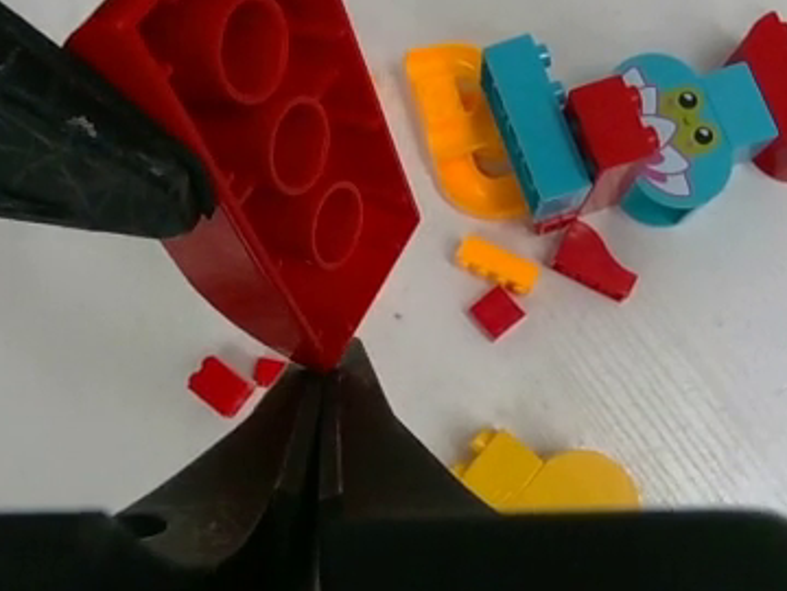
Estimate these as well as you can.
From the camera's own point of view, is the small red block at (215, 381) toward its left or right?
left
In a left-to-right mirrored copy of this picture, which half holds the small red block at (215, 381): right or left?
right
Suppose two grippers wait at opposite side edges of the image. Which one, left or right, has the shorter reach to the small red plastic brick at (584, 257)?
right
